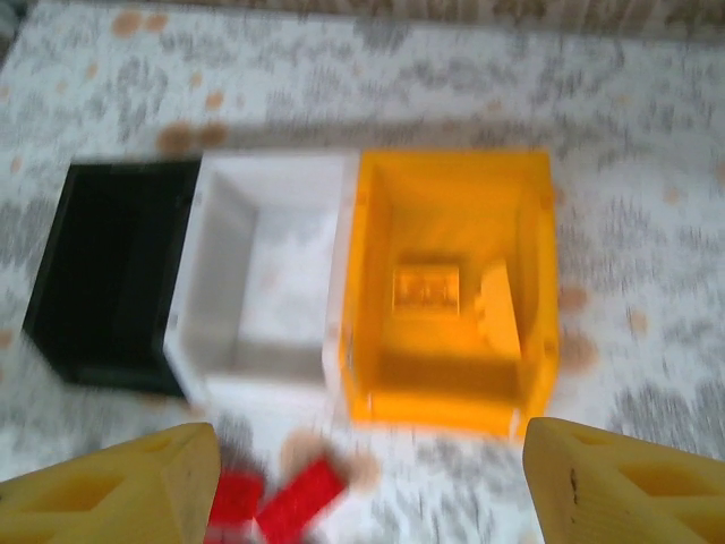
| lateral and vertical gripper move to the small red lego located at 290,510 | left by 5.2 cm, down by 20.8 cm |
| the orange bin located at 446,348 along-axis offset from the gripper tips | 20.2 cm |
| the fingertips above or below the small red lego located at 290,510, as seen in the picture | above |
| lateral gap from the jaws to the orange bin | right by 6.0 cm |
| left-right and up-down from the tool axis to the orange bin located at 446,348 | right by 6.0 cm, down by 11.7 cm |
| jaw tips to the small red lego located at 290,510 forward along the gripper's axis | 13.7 cm |
